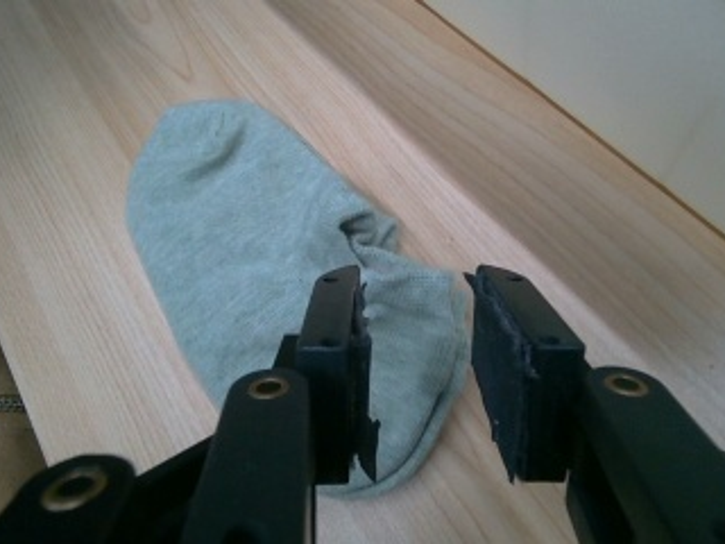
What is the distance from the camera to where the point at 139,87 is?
8.90 inches

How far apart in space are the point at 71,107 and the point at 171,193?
3.72 inches

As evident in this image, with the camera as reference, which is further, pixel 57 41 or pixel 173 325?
pixel 57 41

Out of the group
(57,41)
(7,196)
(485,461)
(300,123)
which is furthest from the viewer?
(57,41)

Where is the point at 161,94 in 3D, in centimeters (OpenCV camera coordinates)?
(-8.9, -7.9, 22.1)

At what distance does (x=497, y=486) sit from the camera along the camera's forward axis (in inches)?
5.44

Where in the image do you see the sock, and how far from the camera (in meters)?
(248, 239), 0.174 meters

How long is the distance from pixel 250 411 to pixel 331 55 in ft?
0.575

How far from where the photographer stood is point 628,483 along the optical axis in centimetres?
5.4

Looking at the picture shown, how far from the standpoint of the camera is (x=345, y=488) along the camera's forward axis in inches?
5.77

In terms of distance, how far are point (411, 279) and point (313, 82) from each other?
100 mm

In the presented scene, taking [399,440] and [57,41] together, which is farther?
[57,41]

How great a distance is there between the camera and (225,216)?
17.7cm

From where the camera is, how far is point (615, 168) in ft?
0.517

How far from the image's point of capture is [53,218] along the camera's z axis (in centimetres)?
21.4

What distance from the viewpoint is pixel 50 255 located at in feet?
0.681

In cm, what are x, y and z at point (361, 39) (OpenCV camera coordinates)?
(0.0, -9.5, 20.2)

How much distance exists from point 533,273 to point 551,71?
0.064m
